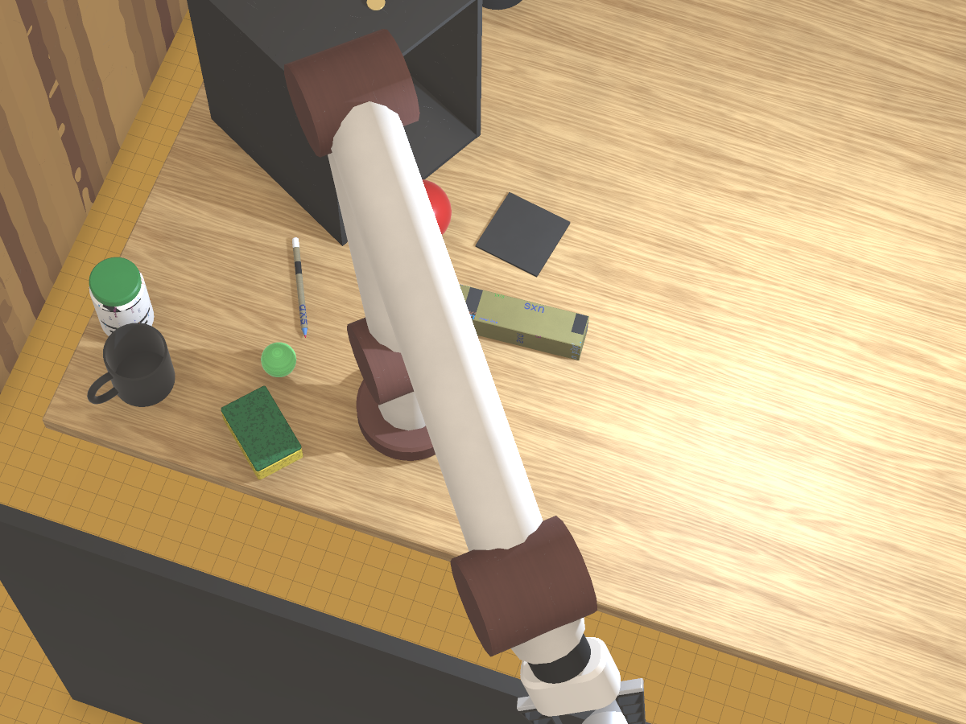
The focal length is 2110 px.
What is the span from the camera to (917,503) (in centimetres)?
254.1

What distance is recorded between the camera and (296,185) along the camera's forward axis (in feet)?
8.74

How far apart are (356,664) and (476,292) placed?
49.0cm

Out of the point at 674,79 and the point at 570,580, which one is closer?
the point at 570,580

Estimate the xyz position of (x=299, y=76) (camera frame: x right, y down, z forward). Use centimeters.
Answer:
(-18.0, -28.0, 207.3)

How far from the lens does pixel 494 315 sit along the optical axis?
2.60m

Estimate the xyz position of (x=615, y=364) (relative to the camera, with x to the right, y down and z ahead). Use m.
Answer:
(0.164, 0.003, 2.615)

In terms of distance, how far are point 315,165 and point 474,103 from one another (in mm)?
248

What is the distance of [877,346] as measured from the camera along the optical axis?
2629 millimetres

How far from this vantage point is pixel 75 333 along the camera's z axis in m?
3.39

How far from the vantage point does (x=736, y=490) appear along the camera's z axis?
100.25 inches

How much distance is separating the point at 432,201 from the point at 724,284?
383 millimetres

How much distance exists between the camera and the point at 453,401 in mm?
1991

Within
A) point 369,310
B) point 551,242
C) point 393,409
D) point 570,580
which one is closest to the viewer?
point 570,580

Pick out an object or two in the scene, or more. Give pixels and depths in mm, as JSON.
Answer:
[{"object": "mug", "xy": [135, 367], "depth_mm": 2605}, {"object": "tile", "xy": [522, 234], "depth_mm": 2687}]

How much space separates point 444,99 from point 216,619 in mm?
750

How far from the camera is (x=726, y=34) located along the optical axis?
9.258 feet

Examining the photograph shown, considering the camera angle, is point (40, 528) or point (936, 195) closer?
point (40, 528)
